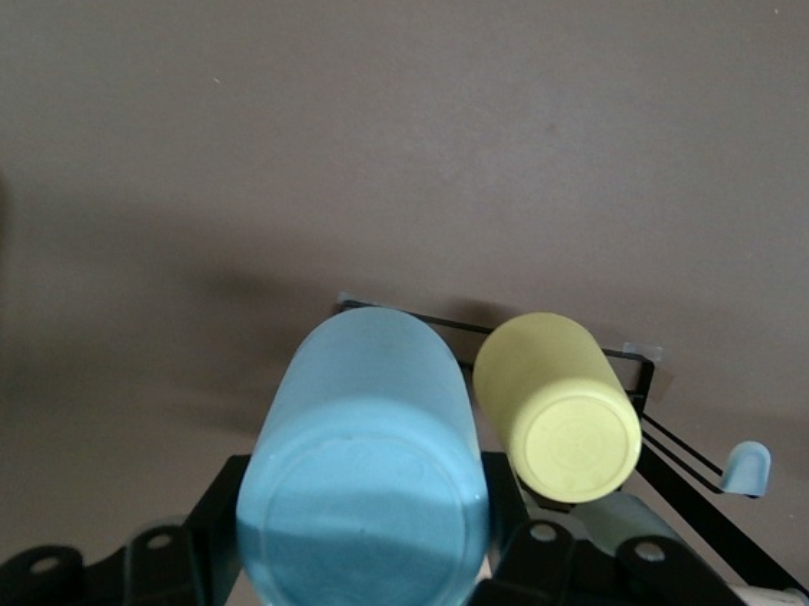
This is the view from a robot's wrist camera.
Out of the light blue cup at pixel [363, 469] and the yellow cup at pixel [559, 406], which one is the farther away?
The yellow cup.
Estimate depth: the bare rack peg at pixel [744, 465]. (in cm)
26.1 cm.
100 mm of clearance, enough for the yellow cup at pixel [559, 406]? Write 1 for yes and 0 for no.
1
